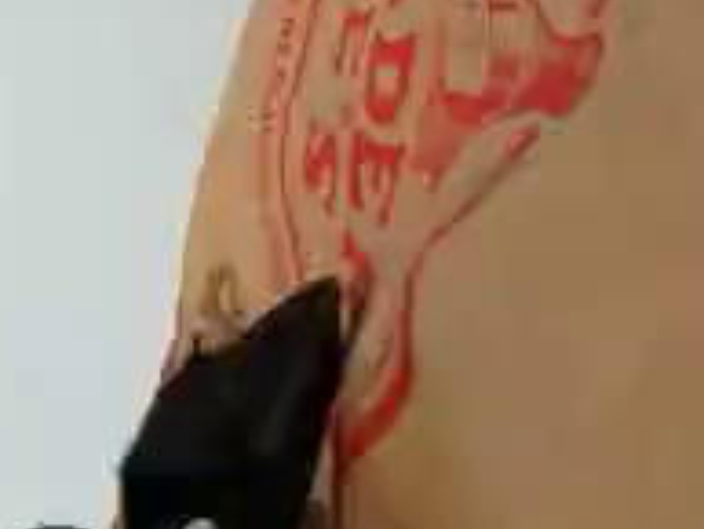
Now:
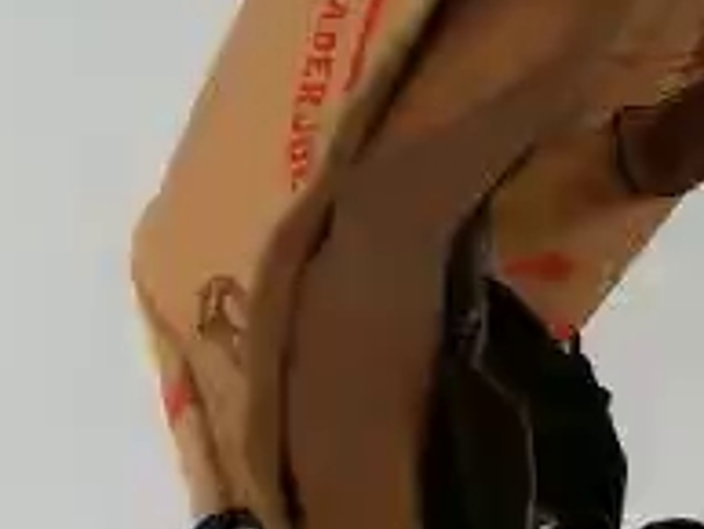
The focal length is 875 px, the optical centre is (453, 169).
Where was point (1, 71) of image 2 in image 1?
out of view
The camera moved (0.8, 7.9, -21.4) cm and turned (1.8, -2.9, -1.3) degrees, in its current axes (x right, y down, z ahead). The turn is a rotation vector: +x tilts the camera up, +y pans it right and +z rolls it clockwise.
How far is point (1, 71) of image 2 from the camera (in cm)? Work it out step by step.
In image 1: out of view, so can't triangulate
Depth by eye ≈ 64.0 cm
